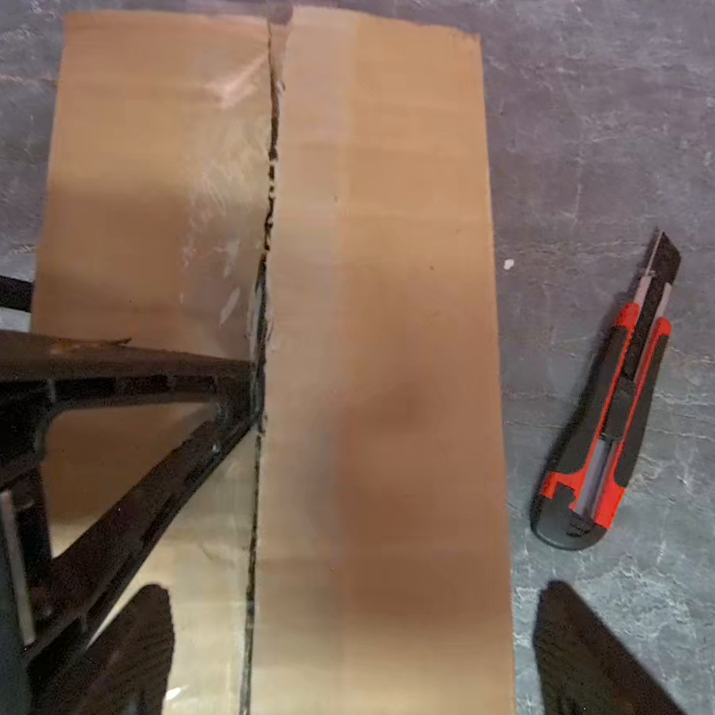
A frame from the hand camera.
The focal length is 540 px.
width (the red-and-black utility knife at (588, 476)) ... 3 centimeters
